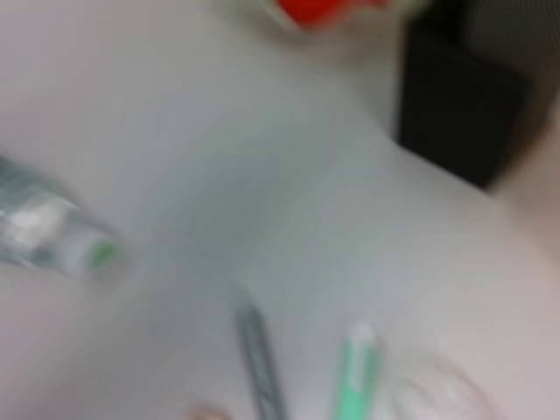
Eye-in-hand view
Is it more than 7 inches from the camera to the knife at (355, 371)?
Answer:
yes
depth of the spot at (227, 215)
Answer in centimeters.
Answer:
roughly 36 centimeters
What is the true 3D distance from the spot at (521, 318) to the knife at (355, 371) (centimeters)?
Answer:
roughly 10 centimeters
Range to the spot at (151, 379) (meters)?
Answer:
roughly 0.31 meters
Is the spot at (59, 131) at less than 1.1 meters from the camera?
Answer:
yes
